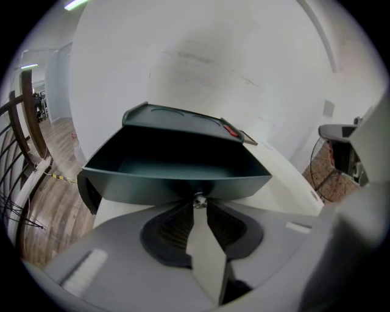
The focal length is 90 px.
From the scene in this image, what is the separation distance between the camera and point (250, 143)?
0.426 metres

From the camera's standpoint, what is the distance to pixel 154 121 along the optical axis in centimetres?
14.8

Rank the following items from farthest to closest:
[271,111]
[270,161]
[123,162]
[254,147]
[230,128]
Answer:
[271,111], [254,147], [270,161], [230,128], [123,162]

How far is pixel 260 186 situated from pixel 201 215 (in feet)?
0.388

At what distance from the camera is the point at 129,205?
0.107 metres

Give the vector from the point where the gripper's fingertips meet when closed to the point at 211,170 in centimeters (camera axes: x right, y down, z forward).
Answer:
(2.3, -2.1, 8.0)

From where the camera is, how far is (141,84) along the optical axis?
0.983 feet

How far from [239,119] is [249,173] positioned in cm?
42.3

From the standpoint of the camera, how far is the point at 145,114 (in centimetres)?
16.3

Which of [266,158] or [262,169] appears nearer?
[262,169]

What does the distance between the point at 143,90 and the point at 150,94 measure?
0.035m

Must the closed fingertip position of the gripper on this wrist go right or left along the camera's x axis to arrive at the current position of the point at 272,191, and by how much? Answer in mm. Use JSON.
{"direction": "right", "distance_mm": 206}

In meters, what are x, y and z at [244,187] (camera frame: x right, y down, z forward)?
(0.072, 0.048, 0.126)

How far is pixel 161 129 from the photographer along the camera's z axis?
0.473ft

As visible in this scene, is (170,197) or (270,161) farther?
(270,161)

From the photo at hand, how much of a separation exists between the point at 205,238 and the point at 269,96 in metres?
0.709

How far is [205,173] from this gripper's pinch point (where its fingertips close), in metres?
0.073

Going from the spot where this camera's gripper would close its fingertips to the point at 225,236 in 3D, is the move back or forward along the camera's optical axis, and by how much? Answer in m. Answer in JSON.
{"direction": "back", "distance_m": 0.044}

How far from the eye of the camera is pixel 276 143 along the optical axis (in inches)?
26.83

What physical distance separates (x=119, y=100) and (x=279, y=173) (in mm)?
770

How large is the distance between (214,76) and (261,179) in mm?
445

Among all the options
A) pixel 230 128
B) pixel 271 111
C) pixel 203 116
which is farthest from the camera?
pixel 271 111

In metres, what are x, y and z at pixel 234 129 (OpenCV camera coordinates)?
(0.097, -0.066, 0.222)

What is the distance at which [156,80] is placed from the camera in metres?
0.305

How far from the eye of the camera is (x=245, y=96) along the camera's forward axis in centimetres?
40.7

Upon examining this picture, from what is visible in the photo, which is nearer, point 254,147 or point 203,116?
point 203,116

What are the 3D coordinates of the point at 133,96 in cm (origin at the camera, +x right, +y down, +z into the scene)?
(-28.3, -26.9, 32.0)
